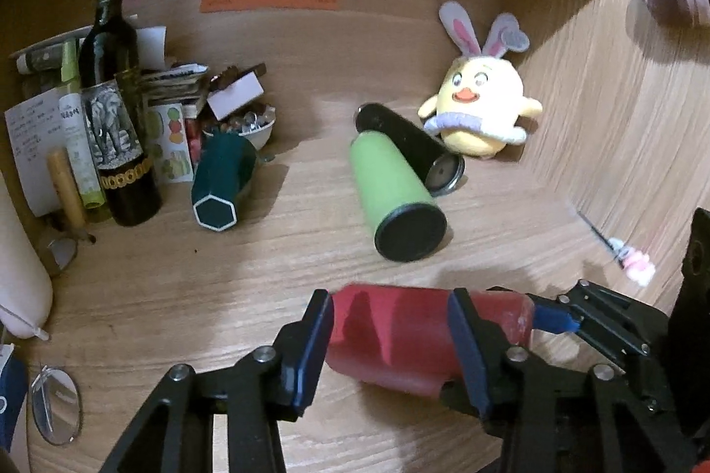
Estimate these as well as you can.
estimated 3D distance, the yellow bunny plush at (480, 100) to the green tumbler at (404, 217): 0.297 m
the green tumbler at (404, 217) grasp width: 0.061 m
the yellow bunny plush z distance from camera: 0.436 m
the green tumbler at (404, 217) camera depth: 0.247 m
